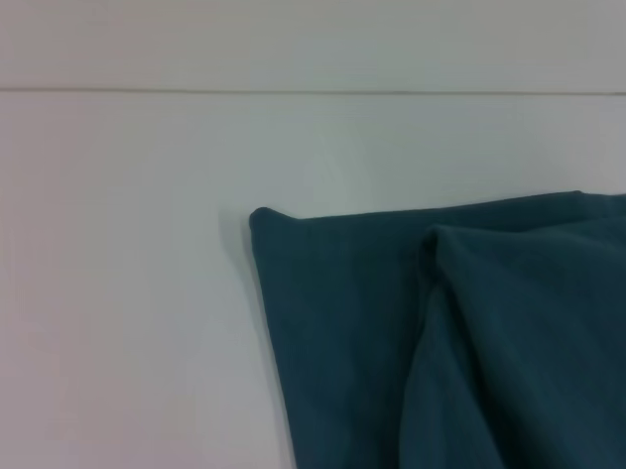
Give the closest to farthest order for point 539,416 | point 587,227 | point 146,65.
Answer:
point 539,416 → point 587,227 → point 146,65

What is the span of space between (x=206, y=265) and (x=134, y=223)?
0.04 m

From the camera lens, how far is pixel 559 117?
34.5 centimetres

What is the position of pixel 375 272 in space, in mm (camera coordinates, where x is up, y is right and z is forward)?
(-16, 26, 252)

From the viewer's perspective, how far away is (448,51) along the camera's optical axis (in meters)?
0.36

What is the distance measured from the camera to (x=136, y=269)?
23.9 cm

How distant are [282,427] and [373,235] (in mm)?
92

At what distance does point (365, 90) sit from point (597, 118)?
137mm

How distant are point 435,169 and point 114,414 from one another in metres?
0.19

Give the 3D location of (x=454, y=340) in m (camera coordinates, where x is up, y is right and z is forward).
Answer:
(-0.038, 0.051, 0.219)

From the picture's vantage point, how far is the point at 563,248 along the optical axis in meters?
0.25

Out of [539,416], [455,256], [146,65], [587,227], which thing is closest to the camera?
[539,416]

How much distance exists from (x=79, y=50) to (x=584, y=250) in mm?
254

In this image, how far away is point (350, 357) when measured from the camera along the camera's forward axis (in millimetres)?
227

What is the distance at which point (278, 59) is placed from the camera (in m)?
0.33

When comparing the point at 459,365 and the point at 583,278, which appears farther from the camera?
the point at 583,278

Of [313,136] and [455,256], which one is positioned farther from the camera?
[313,136]

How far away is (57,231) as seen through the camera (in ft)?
0.80

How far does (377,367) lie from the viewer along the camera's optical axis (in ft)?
0.74

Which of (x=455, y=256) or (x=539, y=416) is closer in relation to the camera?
(x=539, y=416)

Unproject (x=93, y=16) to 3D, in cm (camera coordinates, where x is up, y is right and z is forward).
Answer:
(11.5, -11.5, 32.0)

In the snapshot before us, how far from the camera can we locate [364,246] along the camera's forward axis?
0.851 feet

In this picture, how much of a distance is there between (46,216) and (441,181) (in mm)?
180
